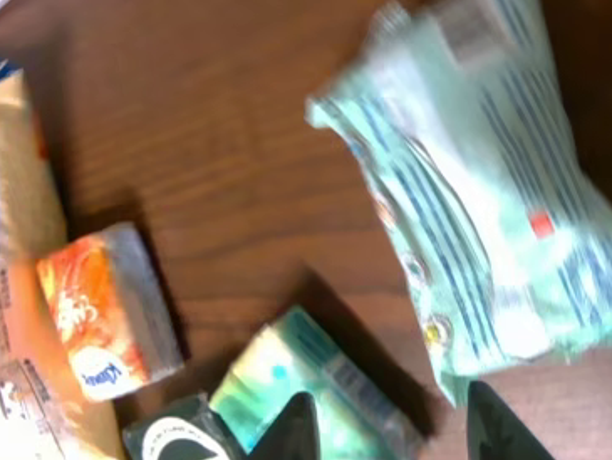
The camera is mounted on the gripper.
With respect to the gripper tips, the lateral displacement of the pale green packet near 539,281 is 4 centimetres to the right.
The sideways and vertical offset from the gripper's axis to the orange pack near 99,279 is 12 centimetres to the left and 4 centimetres down.
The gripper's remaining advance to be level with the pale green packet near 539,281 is 5 centimetres.
